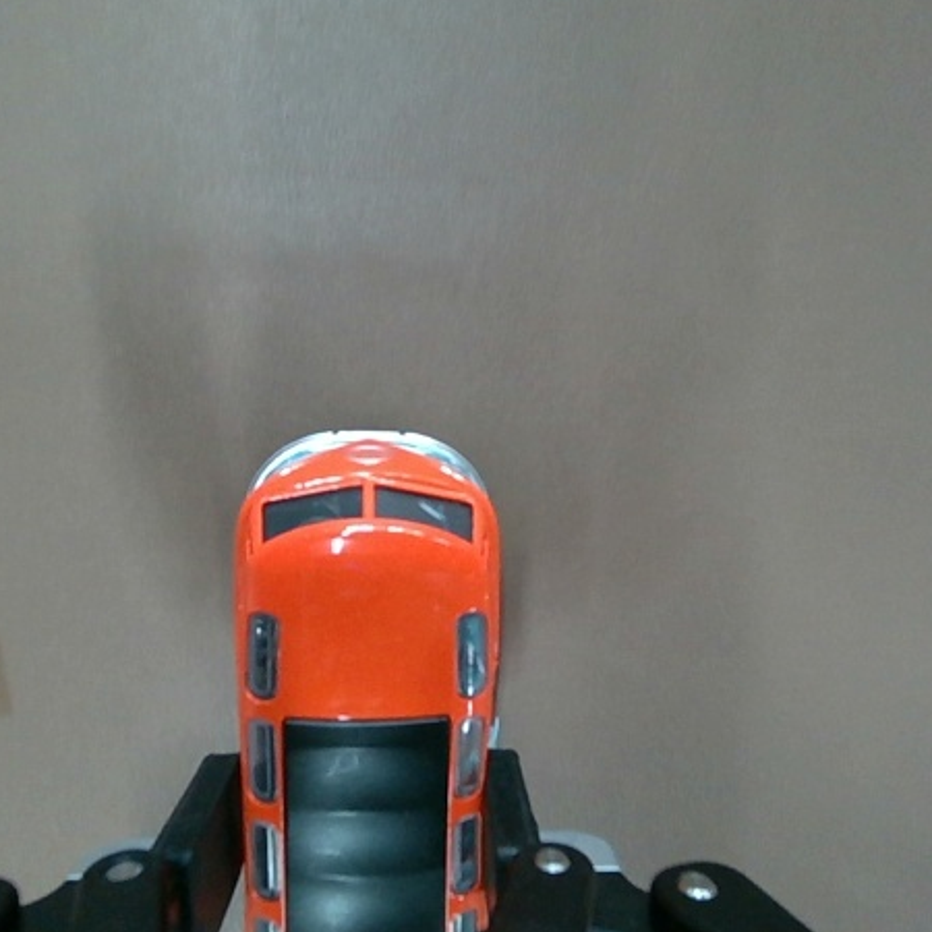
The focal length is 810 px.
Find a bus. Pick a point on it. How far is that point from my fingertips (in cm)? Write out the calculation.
Where the fingertips would meet: pixel (362, 795), depth ~ 16.4 cm
Bus: pixel (367, 529), depth ~ 13.0 cm
Ahead = object depth - fingertip depth = 13.0 - 16.4 = -3.4 cm
Right of the fingertips ~ 0.3 cm
Down from the fingertips ~ -5.6 cm
Total distance = sqrt(ahead**2 + right**2 + down**2) = sqrt((-3.4)**2 + 0.3**2 + (-5.6)**2) = 6.6 cm
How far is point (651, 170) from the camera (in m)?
0.163
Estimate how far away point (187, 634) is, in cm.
17.4
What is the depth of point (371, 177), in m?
0.162
